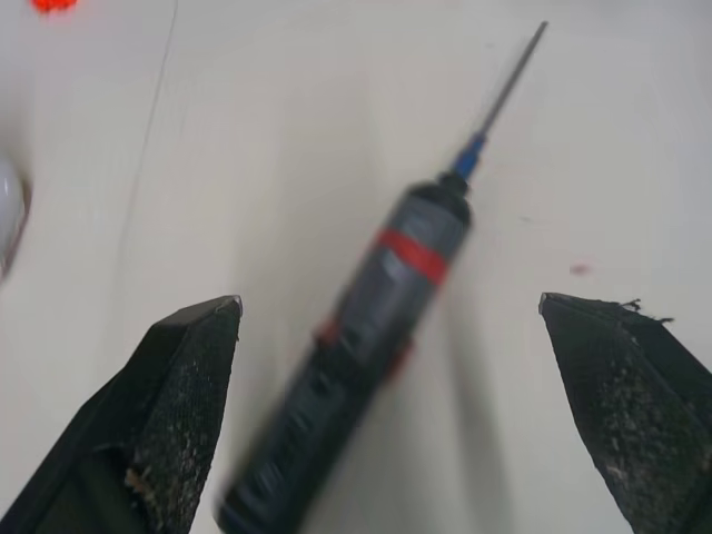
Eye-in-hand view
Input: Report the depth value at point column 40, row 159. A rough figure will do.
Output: The depth is 27 centimetres.
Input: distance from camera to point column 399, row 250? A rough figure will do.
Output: Depth: 17 centimetres.
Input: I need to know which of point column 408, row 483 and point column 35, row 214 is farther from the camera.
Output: Point column 35, row 214.
